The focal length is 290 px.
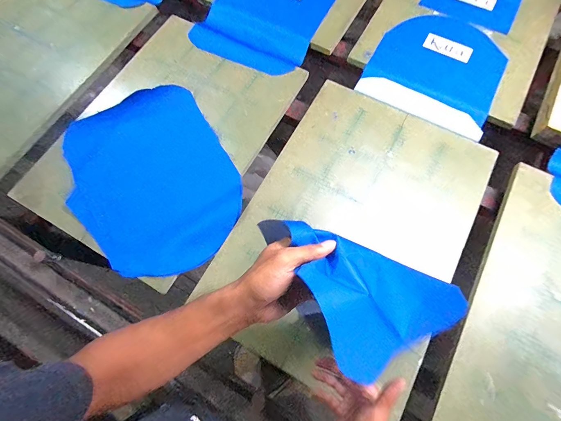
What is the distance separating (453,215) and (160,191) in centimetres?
65.6

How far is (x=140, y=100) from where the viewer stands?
0.71 metres

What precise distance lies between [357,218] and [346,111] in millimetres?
277

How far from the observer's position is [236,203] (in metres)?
0.65

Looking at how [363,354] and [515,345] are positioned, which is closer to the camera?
[363,354]

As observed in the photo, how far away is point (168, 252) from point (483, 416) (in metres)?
0.67

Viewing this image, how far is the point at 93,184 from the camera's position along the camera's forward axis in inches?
26.61

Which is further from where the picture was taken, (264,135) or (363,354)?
(264,135)

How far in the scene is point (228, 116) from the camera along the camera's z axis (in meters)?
0.74

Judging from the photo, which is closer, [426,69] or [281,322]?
[281,322]

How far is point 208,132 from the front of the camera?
0.72 meters

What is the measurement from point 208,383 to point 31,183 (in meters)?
0.61

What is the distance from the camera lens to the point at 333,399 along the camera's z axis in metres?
0.44

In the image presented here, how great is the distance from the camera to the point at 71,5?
0.87 meters

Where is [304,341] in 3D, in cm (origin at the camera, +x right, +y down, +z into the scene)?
(4.5, 24.8, 55.7)

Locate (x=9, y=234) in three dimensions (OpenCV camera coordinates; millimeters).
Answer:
(-625, 55, 679)

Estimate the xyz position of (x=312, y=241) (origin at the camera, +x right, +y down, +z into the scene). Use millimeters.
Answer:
(36, 35, 330)

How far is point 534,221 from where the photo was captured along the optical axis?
2.079 feet

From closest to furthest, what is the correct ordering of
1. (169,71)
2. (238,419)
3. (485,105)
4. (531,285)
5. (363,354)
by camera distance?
(363,354) < (238,419) < (531,285) < (485,105) < (169,71)

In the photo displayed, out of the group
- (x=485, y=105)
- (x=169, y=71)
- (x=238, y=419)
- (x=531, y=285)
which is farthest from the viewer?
(x=169, y=71)

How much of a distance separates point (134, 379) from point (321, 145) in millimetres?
568

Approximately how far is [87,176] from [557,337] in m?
1.03

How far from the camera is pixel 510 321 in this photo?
22.48 inches
